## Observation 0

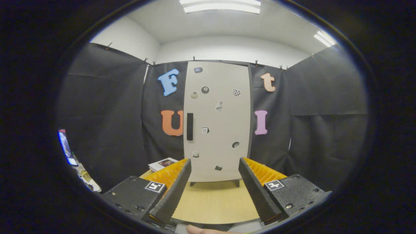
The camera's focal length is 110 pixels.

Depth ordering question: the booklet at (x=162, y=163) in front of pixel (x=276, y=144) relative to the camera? yep
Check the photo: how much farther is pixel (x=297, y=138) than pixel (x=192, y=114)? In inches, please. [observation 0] 17.9
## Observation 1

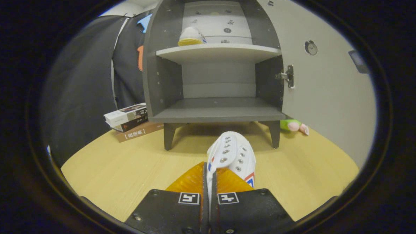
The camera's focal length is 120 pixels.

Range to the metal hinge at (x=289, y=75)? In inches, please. 7.7
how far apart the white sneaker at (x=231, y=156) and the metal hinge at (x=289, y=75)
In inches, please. 9.1
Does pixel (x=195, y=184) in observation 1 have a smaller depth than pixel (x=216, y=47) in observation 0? yep
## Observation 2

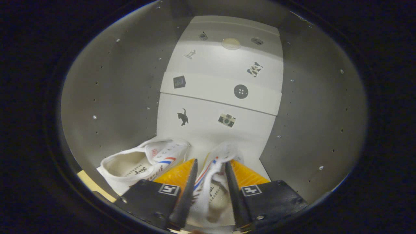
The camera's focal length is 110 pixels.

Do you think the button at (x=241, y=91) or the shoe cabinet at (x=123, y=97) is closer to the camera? shoe cabinet
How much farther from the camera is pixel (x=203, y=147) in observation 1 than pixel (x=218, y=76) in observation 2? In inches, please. 3.3
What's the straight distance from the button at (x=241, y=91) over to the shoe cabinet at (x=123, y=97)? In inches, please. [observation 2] 11.0
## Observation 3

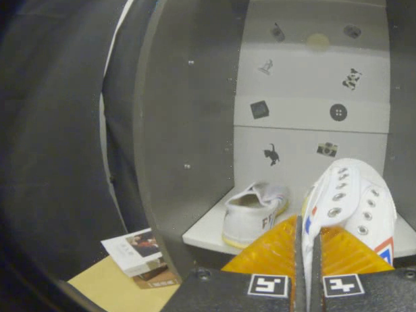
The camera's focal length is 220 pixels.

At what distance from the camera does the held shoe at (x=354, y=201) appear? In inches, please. 4.7
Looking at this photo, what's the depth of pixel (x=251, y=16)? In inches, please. 17.3
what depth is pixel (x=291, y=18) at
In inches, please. 15.8
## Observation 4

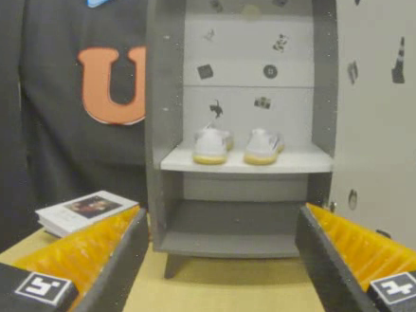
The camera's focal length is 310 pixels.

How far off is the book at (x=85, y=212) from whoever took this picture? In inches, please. 30.6
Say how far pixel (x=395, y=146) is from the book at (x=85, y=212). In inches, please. 29.0
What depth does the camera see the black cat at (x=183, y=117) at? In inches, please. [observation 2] 11.6
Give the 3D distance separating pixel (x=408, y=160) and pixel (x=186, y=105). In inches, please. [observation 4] 24.3
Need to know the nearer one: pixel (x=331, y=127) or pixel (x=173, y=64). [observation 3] pixel (x=173, y=64)
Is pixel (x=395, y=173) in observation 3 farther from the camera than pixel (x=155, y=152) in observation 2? yep
